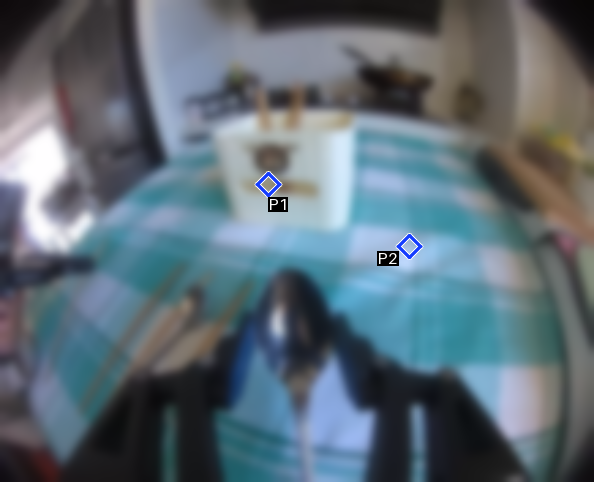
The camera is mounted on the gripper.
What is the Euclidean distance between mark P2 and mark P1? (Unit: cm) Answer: Roughly 17.7 cm.
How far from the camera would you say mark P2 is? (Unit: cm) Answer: Roughly 24.2 cm.
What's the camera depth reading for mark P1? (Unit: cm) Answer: Roughly 24.4 cm.
